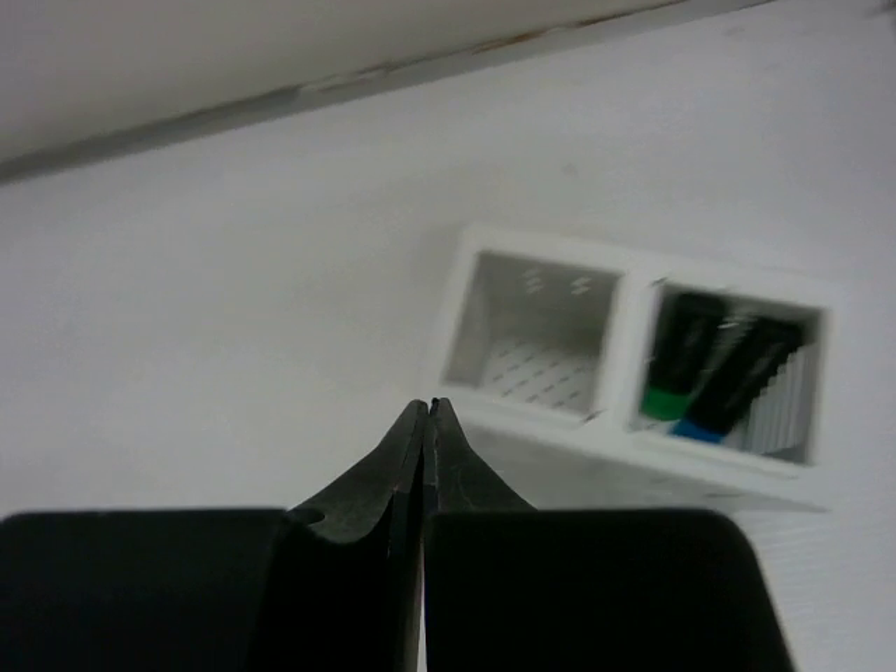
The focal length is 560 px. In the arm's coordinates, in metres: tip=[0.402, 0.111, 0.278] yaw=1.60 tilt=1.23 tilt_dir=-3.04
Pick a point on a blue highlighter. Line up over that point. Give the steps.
Blue highlighter: pixel (770, 342)
Spot straight below the gripper: (521, 489)
Offset right in the picture: about 0.134 m
Offset up in the picture: about 0.055 m
Picture right, in the arm's axes = (cos(yaw), sin(yaw)) = (cos(1.60), sin(1.60)) = (-0.029, 1.000)
Picture up, in the arm's axes = (-sin(yaw), cos(yaw)) = (-1.000, -0.029)
Move = offset right * picture right + offset up * picture up = 0.134 * (-0.029, 1.000) + 0.055 * (-1.000, -0.029) = (-0.059, 0.132) m
New position = tip + move = (0.402, 0.111) + (-0.059, 0.132) = (0.343, 0.243) m
Length of the move = sqrt((-0.059)^2 + 0.132^2) = 0.145 m
Lined up before moving (within 0.02 m)? 0.145 >= 0.02, so no
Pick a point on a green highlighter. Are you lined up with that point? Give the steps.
Green highlighter: pixel (689, 336)
Spot straight below the gripper: (521, 489)
Offset right in the picture: about 0.096 m
Offset up in the picture: about 0.059 m
Picture right, in the arm's axes = (cos(yaw), sin(yaw)) = (cos(1.60), sin(1.60)) = (-0.029, 1.000)
Picture up, in the arm's axes = (-sin(yaw), cos(yaw)) = (-1.000, -0.029)
Move = offset right * picture right + offset up * picture up = 0.096 * (-0.029, 1.000) + 0.059 * (-1.000, -0.029) = (-0.062, 0.094) m
New position = tip + move = (0.402, 0.111) + (-0.062, 0.094) = (0.340, 0.205) m
Length of the move = sqrt((-0.062)^2 + 0.094^2) = 0.113 m
Lined up (within 0.02 m)? 0.113 >= 0.02, so no
